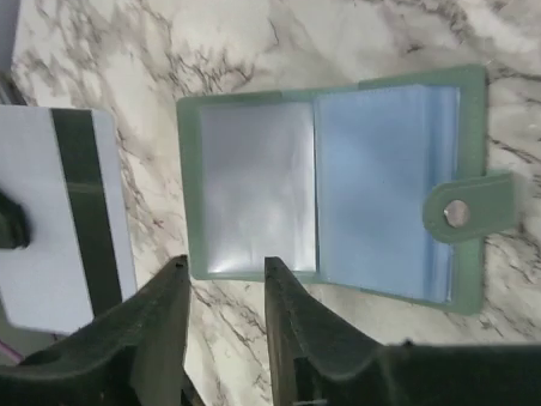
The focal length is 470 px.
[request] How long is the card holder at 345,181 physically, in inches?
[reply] It's about 6.3 inches long.
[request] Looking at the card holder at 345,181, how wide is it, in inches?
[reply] Somewhere near 3.8 inches.
